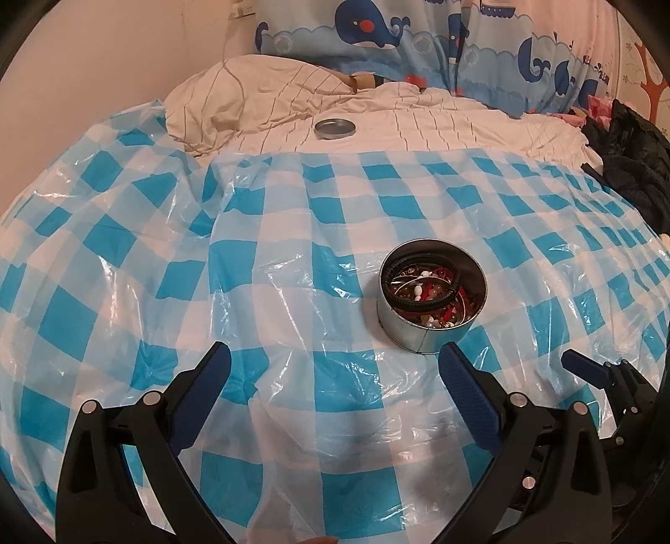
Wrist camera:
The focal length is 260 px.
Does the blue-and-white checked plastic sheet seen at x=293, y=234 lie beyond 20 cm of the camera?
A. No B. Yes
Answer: B
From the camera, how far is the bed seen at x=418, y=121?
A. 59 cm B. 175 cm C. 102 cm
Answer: A
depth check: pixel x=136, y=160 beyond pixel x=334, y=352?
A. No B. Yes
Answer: B
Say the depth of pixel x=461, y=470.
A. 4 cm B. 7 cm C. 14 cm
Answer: C
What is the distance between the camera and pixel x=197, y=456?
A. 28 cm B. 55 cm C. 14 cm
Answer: C
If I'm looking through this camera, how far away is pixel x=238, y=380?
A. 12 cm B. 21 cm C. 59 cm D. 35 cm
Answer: B
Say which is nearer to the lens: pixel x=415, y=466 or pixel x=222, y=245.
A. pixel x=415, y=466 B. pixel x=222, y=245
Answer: A
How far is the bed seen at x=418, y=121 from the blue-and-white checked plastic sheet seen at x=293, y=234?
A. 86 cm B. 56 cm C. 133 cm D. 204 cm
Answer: B
